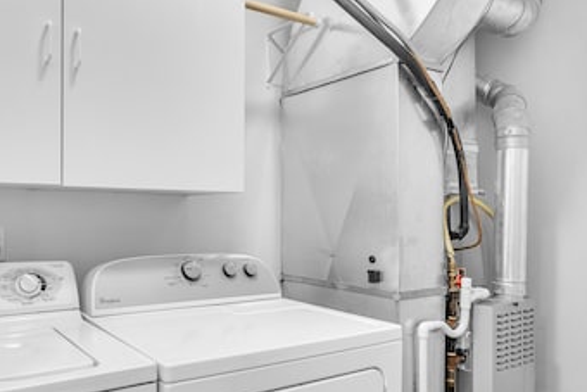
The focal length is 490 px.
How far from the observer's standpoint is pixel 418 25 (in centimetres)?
195

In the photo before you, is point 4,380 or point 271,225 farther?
point 271,225

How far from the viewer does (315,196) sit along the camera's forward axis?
223 centimetres

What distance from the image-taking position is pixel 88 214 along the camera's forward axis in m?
1.80

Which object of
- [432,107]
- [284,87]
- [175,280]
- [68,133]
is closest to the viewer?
[68,133]

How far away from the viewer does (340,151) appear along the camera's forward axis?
2115 mm

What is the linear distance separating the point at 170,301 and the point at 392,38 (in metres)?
1.24

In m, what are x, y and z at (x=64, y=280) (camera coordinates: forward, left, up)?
(1.49, 0.75, -0.28)

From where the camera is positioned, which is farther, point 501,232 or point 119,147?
point 501,232

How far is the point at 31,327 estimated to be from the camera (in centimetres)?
133

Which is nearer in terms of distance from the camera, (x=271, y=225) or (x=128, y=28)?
(x=128, y=28)

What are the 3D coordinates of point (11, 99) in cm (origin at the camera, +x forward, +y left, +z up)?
(127, 80, 28)

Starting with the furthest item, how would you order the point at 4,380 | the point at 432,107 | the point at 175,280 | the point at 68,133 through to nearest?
the point at 432,107, the point at 175,280, the point at 68,133, the point at 4,380

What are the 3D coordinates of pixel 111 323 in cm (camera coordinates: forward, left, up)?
(144, 57, -40)

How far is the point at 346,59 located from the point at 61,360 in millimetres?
1615

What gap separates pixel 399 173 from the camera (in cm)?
192

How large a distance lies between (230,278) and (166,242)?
1.18 feet

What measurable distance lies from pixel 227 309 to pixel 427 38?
1.27 m

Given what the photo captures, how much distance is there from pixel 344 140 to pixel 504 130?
0.78 meters

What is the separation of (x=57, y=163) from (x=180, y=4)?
0.70 meters

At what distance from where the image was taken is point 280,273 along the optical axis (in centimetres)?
240

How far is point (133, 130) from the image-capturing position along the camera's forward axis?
152 cm

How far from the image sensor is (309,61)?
229 cm
